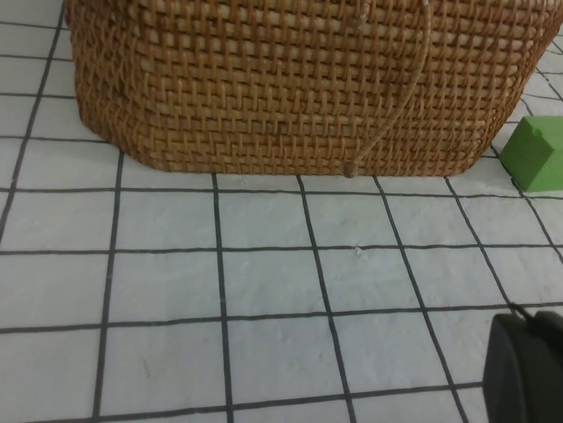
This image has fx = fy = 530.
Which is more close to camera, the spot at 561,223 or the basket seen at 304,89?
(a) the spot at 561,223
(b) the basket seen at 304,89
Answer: b
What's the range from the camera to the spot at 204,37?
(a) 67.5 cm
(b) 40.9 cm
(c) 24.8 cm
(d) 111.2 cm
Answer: c
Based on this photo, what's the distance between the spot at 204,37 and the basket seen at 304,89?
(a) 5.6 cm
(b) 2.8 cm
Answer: a
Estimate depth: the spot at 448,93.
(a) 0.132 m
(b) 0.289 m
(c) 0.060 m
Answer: b
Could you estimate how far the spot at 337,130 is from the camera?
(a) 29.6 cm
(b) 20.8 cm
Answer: a
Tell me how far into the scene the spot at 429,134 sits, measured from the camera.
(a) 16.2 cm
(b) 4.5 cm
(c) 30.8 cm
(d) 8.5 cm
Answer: c
